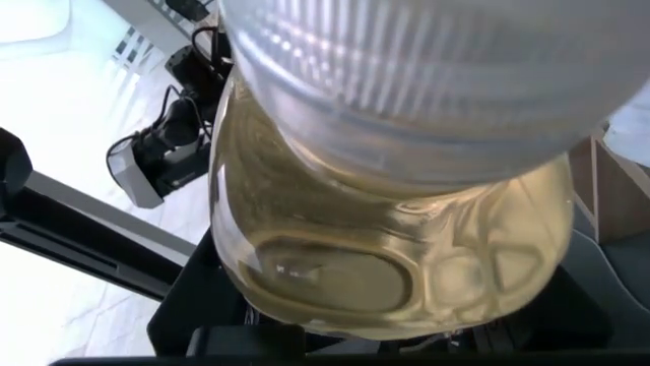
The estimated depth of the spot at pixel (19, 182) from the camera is 0.233 metres.
